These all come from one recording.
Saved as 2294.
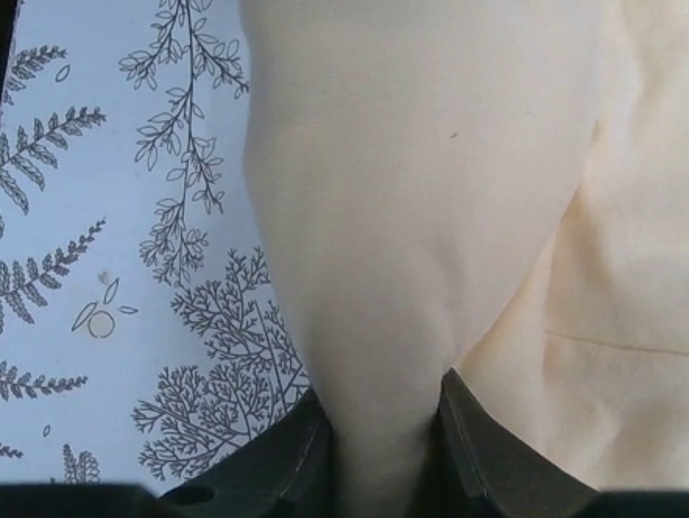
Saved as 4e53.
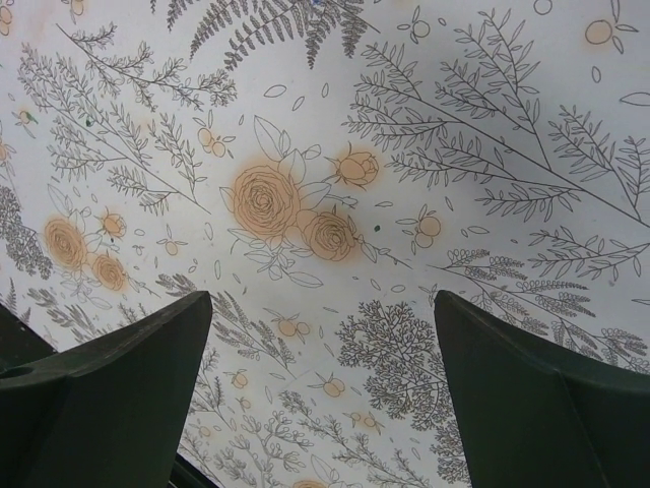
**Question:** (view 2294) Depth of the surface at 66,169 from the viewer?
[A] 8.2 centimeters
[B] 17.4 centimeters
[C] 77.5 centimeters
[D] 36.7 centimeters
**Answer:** B

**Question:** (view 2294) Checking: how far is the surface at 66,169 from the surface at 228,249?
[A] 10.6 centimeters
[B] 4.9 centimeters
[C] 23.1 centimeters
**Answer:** B

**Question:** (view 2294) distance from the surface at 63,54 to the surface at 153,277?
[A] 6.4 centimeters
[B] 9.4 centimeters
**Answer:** A

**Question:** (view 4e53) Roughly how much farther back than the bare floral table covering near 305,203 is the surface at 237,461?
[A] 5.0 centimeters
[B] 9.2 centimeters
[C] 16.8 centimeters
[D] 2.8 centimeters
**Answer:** B

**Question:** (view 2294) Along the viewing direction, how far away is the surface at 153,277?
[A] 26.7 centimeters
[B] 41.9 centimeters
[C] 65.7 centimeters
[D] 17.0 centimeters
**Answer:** D

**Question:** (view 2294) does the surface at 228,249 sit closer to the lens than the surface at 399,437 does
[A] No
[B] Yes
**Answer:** A

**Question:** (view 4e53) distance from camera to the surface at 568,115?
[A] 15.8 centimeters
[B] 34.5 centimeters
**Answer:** A

